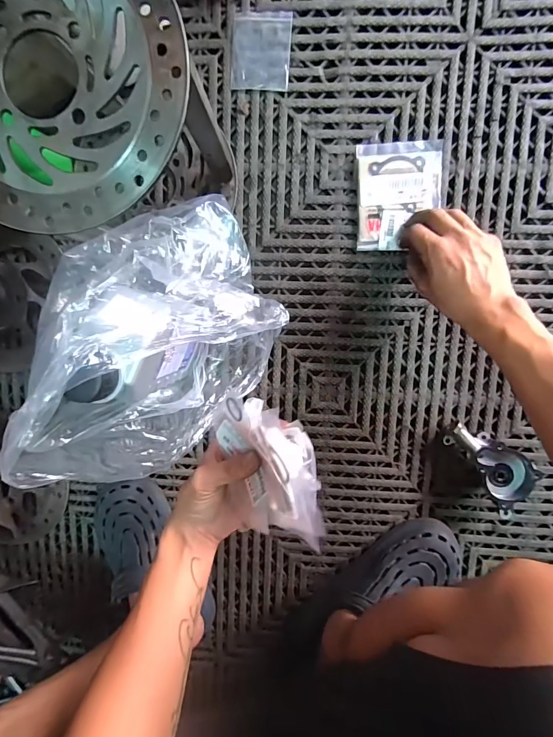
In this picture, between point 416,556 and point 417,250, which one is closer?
point 417,250

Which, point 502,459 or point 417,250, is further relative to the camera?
point 502,459

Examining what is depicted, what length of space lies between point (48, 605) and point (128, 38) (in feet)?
2.557

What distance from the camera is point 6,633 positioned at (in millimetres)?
563

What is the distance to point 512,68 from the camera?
0.436 metres

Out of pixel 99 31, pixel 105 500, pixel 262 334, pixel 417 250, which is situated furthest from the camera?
pixel 105 500

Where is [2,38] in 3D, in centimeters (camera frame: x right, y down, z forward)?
(-19.8, -23.8, 26.4)

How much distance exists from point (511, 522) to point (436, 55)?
61.4 centimetres

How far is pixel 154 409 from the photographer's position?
0.416 meters

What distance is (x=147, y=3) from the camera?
0.253 meters

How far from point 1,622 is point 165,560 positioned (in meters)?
0.434

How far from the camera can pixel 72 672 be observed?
39.7 cm

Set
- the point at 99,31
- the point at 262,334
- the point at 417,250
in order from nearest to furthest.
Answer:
1. the point at 99,31
2. the point at 417,250
3. the point at 262,334

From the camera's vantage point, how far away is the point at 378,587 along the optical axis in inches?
18.60

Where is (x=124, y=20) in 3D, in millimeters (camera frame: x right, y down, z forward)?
(-106, -242, 254)

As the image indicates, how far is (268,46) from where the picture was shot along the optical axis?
449mm

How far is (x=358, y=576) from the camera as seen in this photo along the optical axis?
1.680 ft

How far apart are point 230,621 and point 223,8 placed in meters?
0.850

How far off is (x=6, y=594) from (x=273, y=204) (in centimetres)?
71.6

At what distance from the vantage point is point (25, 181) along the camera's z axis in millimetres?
278

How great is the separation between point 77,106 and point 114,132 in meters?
0.031

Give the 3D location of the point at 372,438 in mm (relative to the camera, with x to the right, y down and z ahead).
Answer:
(133, 97, 507)
